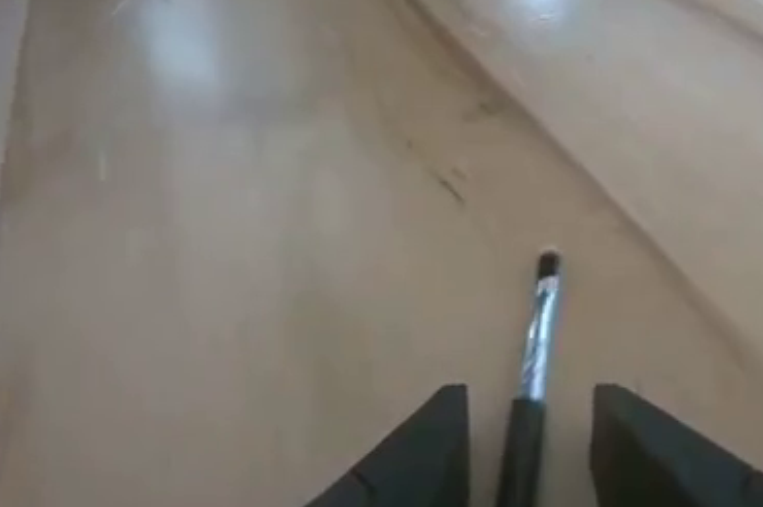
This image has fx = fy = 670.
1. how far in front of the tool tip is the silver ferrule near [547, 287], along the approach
around 0.034m
